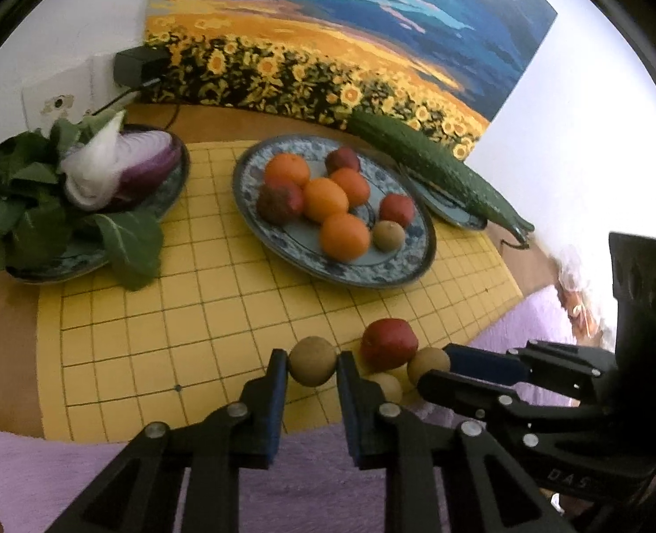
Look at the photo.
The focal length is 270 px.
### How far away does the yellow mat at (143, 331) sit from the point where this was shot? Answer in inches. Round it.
5 inches

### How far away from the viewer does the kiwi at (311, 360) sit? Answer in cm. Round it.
11 centimetres

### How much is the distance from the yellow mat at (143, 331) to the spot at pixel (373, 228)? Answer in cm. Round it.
17 centimetres

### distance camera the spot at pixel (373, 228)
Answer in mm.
202 millimetres

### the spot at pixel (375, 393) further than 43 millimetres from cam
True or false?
true

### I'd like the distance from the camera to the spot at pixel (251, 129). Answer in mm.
269 millimetres

